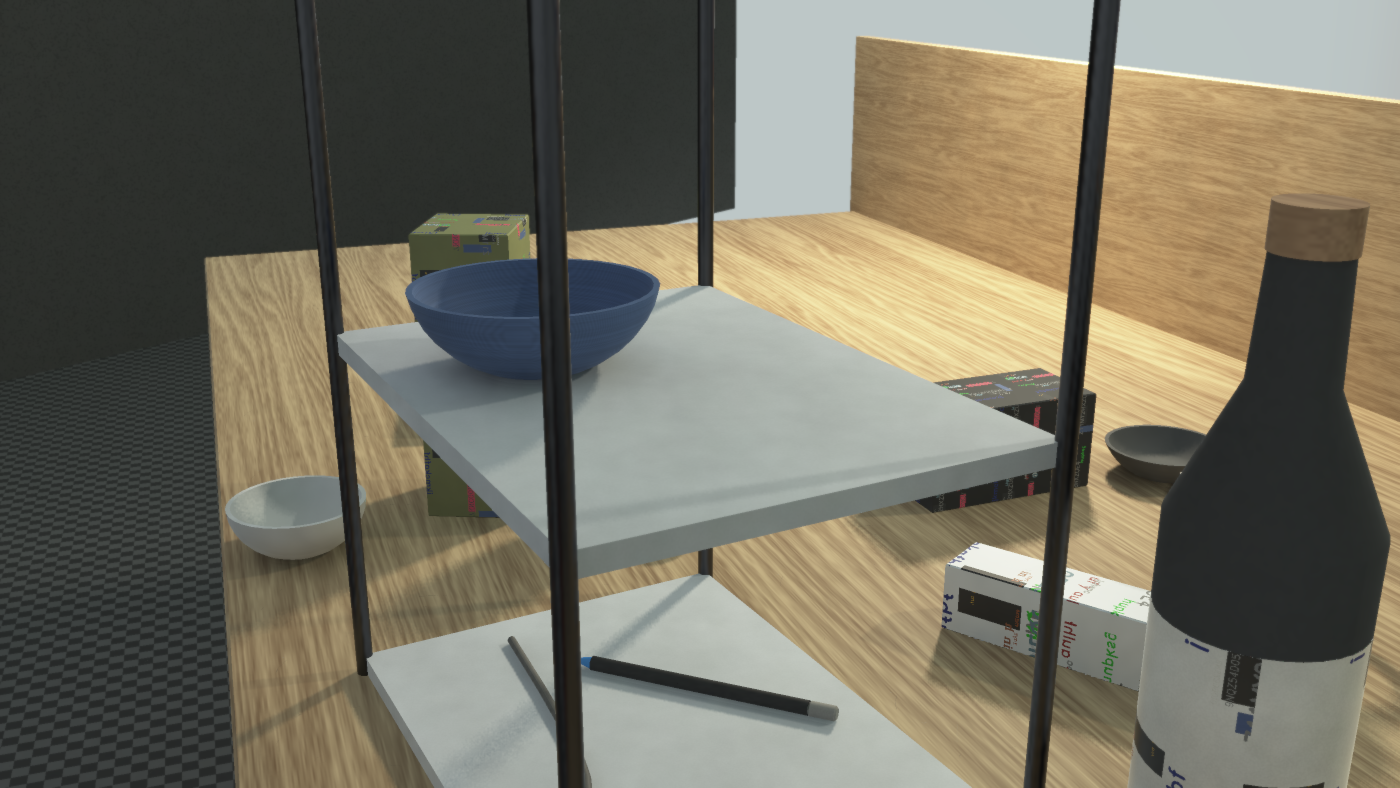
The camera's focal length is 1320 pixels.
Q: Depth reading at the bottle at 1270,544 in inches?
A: The bottle at 1270,544 sits about 17.4 inches away.
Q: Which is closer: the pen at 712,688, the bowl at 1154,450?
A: It looks like the pen is nearer.
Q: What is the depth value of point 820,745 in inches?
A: Looks like 25.5 inches.
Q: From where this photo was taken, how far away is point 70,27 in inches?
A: 149.6 inches.
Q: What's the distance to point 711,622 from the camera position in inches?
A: Close to 30.2 inches.
